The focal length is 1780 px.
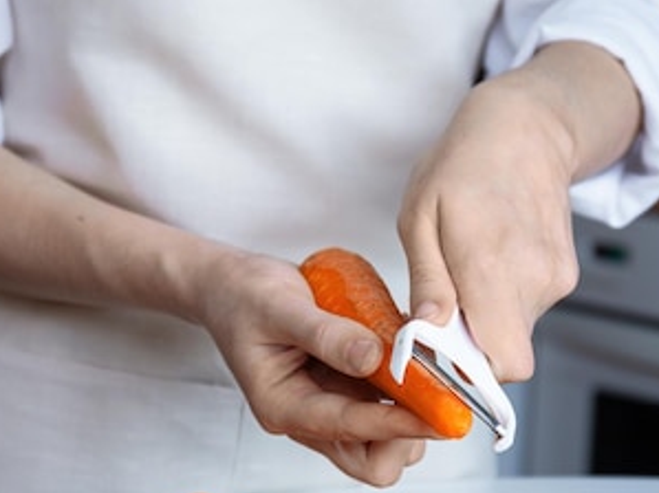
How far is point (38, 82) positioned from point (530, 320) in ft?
1.29

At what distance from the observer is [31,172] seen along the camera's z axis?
105cm

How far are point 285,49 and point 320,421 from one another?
35cm

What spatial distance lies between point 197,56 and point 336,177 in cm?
12

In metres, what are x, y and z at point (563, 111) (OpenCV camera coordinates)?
(0.14, -0.08, 1.05)

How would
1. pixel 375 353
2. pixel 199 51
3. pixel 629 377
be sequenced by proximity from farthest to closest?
pixel 629 377, pixel 199 51, pixel 375 353

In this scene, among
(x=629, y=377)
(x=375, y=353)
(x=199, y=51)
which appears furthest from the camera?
(x=629, y=377)

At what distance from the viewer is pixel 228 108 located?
1.13 m

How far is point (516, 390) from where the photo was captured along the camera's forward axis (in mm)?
2615

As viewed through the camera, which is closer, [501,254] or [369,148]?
[501,254]

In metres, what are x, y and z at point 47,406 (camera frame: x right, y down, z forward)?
(-0.18, 0.10, 1.13)

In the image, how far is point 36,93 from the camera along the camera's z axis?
3.78ft

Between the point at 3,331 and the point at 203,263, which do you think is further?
the point at 3,331

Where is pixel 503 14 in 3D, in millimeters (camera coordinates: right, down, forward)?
(121, -162, 1236)

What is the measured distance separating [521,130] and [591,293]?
1544 millimetres

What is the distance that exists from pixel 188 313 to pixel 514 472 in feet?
5.68

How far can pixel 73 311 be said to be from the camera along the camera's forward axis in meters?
1.14

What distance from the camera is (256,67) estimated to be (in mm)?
1129

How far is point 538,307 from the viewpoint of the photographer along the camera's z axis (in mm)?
945

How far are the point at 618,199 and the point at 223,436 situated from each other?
309 millimetres

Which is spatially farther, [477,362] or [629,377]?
[629,377]

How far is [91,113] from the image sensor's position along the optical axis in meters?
1.13
